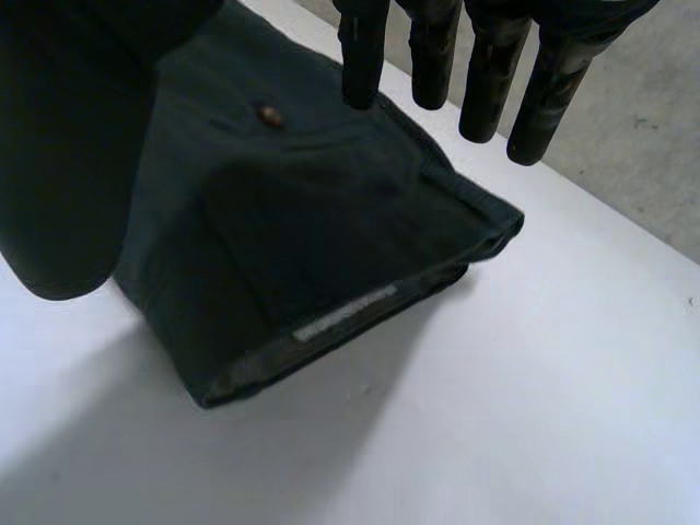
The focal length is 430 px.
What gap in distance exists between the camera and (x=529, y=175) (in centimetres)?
55.1

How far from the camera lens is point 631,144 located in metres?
0.566

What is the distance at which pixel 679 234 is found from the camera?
58.5cm

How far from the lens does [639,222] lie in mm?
599

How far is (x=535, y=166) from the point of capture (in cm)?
57.7

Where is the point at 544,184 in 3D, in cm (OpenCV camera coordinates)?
(25.4, -9.6, 55.0)

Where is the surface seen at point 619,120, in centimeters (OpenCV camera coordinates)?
(35.9, -18.2, 56.1)

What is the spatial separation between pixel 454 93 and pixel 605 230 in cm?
28.2

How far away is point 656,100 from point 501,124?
186mm

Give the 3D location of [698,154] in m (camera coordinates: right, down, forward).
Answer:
(0.446, -0.132, 0.541)

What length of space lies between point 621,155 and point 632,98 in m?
0.073

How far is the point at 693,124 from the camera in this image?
0.530m

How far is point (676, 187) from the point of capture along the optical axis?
1.854ft

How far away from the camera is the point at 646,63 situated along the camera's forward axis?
20.67 inches

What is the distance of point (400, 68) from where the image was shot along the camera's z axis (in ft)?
2.128
